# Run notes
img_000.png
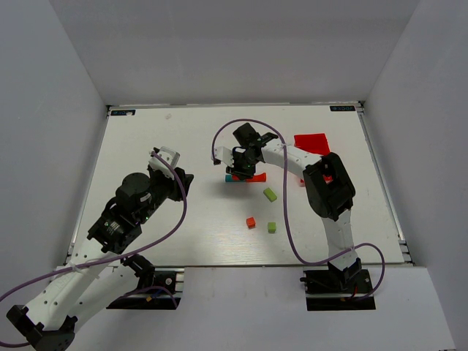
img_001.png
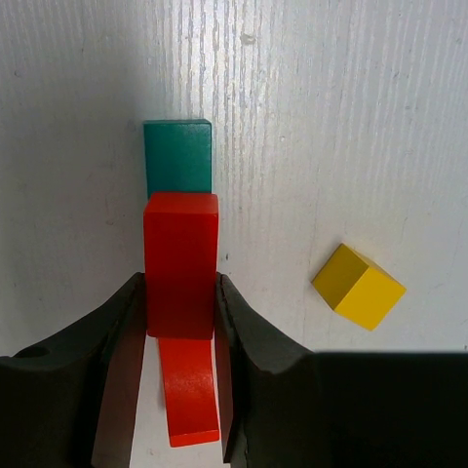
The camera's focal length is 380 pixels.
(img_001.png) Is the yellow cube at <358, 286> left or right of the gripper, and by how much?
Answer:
7.5 cm to the right
